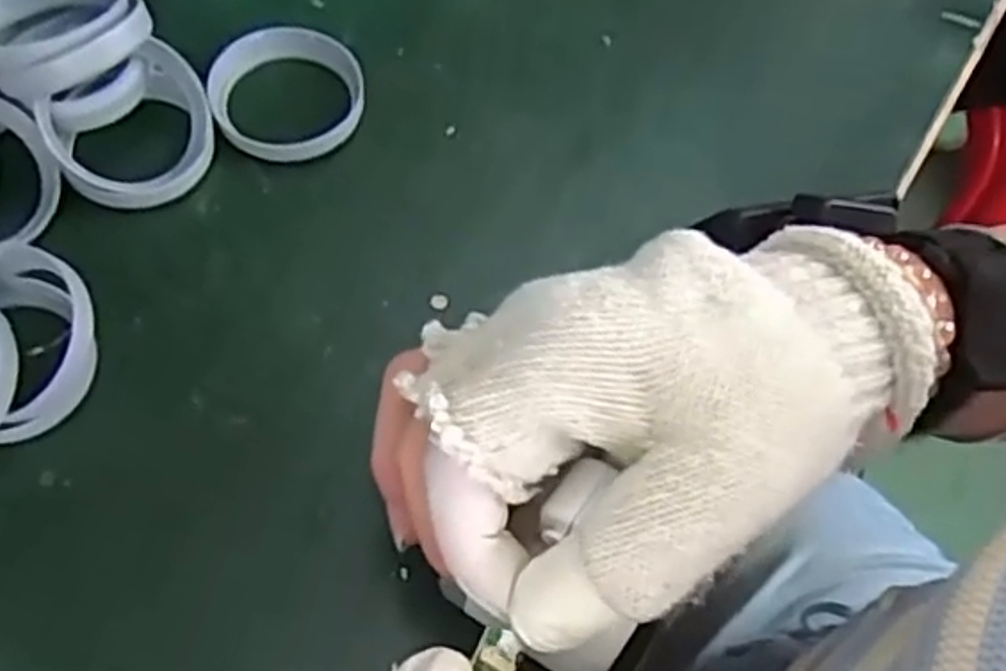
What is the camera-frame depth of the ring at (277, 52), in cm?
38.8
